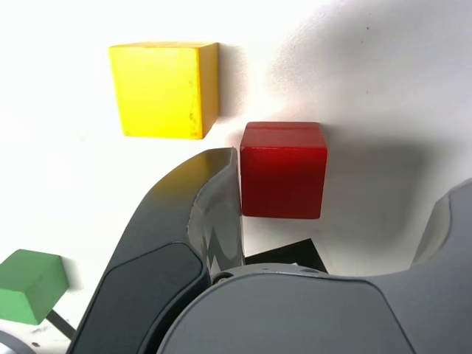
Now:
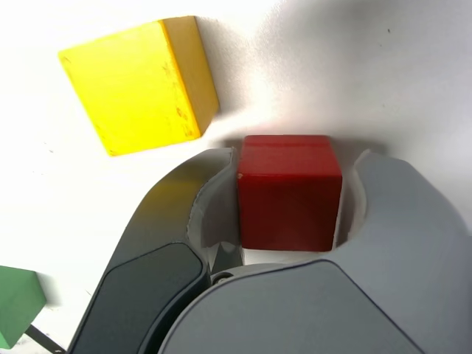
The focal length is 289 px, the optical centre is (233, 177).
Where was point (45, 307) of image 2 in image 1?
[67, 291]
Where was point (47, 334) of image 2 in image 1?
[67, 320]
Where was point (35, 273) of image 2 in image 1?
[59, 257]
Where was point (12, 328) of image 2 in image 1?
[39, 305]
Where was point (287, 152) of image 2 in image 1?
[284, 131]
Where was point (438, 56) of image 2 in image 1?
[410, 48]
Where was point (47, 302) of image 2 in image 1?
[69, 286]
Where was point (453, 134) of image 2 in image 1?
[430, 116]
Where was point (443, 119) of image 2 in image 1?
[420, 103]
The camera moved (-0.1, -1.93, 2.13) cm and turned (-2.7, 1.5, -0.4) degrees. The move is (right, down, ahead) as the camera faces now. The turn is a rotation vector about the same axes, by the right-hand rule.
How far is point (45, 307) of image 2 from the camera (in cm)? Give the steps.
In image 1: (67, 291)
Lens distortion: small
Corrected for the turn = (67, 291) rotated by (2.7, -1.5, 0.4) degrees = (59, 276)
Shift in y = 276 − 307 = -31 px
Pixels from centre = 276 − 177 = 99 px
Depth = (focal length × move down − pixels from centre × move ahead) / shift = (289 × (-1.93) − 99 × 2.13) / (-31) = (-557.77 − 210.87) / (-31) = -768.64 / (-31) = 24.8 cm
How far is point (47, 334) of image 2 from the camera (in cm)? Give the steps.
In image 1: (67, 320)
Lens distortion: small
Corrected for the turn = (67, 320) rotated by (2.7, -1.5, 0.4) degrees = (60, 304)
Shift in y = 304 − 334 = -30 px
Pixels from centre = 304 − 177 = 127 px
Depth = (focal length × move down − pixels from centre × move ahead) / shift = (289 × (-1.93) − 127 × 2.13) / (-30) = (-557.77 − 270.51) / (-30) = -828.28 / (-30) = 27.6 cm
